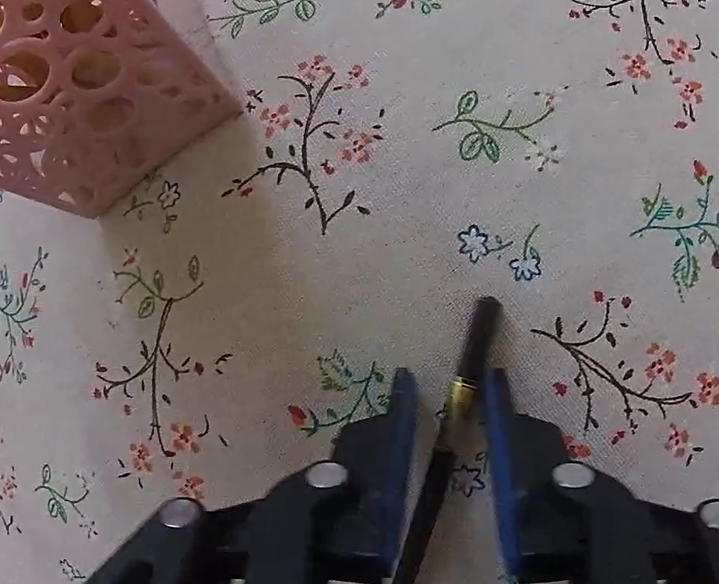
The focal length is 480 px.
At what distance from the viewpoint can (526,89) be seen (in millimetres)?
127

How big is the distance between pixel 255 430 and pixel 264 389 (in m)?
0.013

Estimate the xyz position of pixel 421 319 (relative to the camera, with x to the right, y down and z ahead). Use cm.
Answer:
(1.7, 0.7, 12.8)

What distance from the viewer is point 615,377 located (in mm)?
116

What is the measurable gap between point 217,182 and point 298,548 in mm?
112

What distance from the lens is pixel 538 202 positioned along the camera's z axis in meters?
0.124

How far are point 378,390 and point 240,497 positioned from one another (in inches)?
2.20

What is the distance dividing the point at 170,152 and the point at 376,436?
0.111 metres

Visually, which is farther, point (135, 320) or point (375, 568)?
point (135, 320)

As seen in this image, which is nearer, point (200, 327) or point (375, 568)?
point (375, 568)

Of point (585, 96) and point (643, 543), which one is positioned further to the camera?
point (585, 96)

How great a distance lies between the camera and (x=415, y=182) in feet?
0.429

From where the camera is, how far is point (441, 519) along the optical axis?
12.3 centimetres

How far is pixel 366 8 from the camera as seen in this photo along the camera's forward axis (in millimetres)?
139

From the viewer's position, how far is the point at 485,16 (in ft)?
0.429

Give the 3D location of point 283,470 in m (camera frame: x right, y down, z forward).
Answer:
(-0.023, 0.051, 0.132)

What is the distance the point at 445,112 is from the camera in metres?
0.131

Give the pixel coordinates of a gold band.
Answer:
[461, 398]
